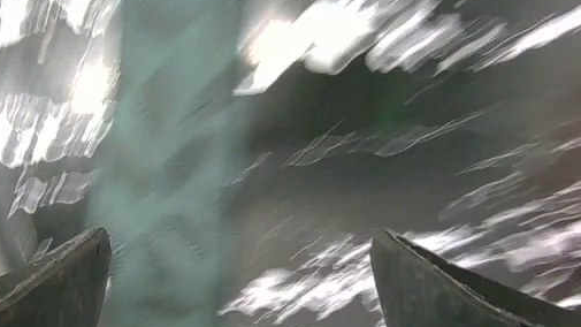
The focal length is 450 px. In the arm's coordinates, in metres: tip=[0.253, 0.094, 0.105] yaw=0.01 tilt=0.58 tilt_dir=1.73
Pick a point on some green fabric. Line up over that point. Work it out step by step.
Green fabric: pixel (169, 159)
Going straight down, the gripper lands at: (259, 162)
Offset right in the picture ≈ -0.050 m
Offset up in the picture ≈ 0.000 m
Picture right, in the arm's axes = (cos(yaw), sin(yaw)) = (cos(0.01), sin(0.01)) = (1.000, 0.010)
Picture up, in the arm's axes = (-sin(yaw), cos(yaw)) = (-0.010, 1.000)
Move = offset right × picture right + offset up × picture up = -0.050 × (1.000, 0.010) + 0.000 × (-0.010, 1.000) = (-0.050, -0.001) m
Target = tip + move = (0.253, 0.094) + (-0.050, -0.001) = (0.203, 0.093) m
Length of the move = √((-0.050)² + (-0.001)²) = 0.050 m
Lined up to begin with (within 0.02 m)? 0.050 ≥ 0.02, so no
